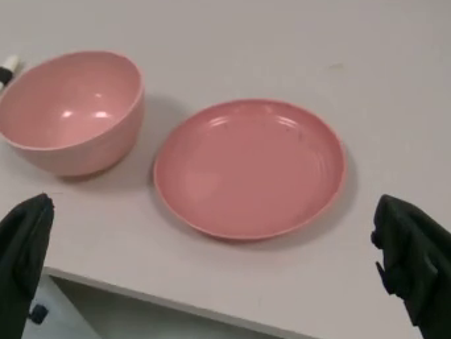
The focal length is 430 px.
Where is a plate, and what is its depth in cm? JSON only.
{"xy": [249, 161], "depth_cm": 41.0}
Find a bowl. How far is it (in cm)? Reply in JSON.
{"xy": [67, 118], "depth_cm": 46.8}
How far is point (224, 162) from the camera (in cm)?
41.5
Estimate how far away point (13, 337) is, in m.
0.096
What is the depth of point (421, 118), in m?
0.411
